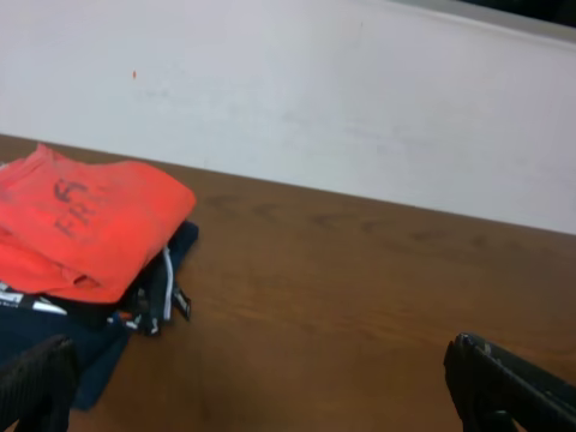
[request] What's the z-distance of the coral T-shirt at <58, 222> from the camera?
[reply] about 36.0cm
[request] Could you figure out which of the spot at <106, 168> and the white wall at <359, 108> is farther away?
[reply] the white wall at <359, 108>
[request] Estimate the distance from the camera to the spot at <103, 130>.
[reply] about 72.7cm
